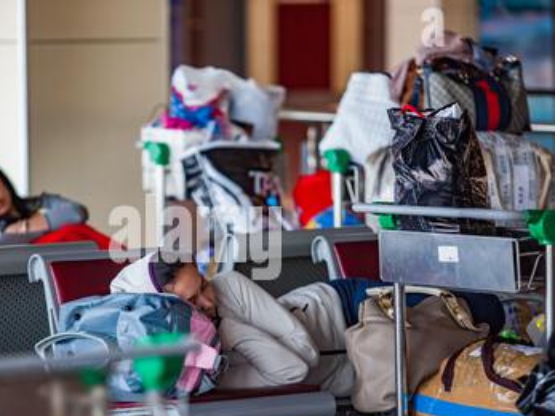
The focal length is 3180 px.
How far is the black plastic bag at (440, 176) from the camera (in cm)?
925.8
